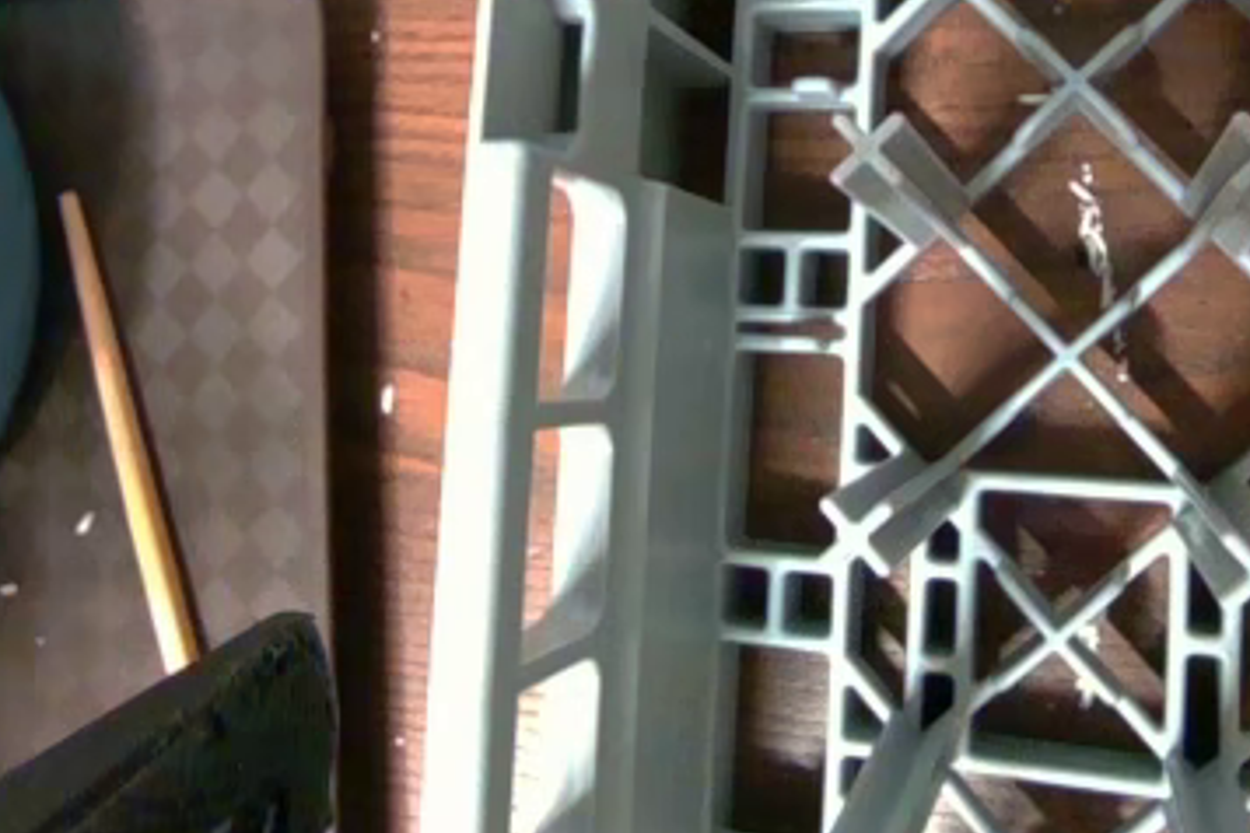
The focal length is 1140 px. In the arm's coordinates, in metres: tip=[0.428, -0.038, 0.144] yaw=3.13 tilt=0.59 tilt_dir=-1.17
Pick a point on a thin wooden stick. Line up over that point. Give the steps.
Thin wooden stick: pixel (117, 400)
Where the gripper would land: (960, 539)
Offset right in the picture ≈ -0.221 m
Offset up in the picture ≈ 0.025 m
Picture right, in the arm's axes = (cos(yaw), sin(yaw)) = (cos(3.13), sin(3.13)) = (-1.000, 0.012)
Picture up, in the arm's axes = (-sin(yaw), cos(yaw)) = (-0.012, -1.000)
Move = offset right × picture right + offset up × picture up = -0.221 × (-1.000, 0.012) + 0.025 × (-0.012, -1.000) = (0.221, -0.028) m
Target = tip + move = (0.428, -0.038) + (0.221, -0.028) = (0.649, -0.066) m
Distance to move = √(0.221² + (-0.028)²) = 0.223 m
Lined up to begin with (within 0.02 m)? 0.223 ≥ 0.02, so no
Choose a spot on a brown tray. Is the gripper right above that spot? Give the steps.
Brown tray: pixel (134, 1)
Where the gripper would land: (960, 539)
Offset right in the picture ≈ -0.225 m
Offset up in the picture ≈ 0.134 m
Picture right, in the arm's axes = (cos(yaw), sin(yaw)) = (cos(3.13), sin(3.13)) = (-1.000, 0.012)
Picture up, in the arm's axes = (-sin(yaw), cos(yaw)) = (-0.012, -1.000)
Move = offset right × picture right + offset up × picture up = -0.225 × (-1.000, 0.012) + 0.134 × (-0.012, -1.000) = (0.223, -0.137) m
Target = tip + move = (0.428, -0.038) + (0.223, -0.137) = (0.651, -0.175) m
Distance to move = √(0.223² + (-0.137)²) = 0.262 m
Lined up (within 0.02 m)? 0.262 ≥ 0.02, so no
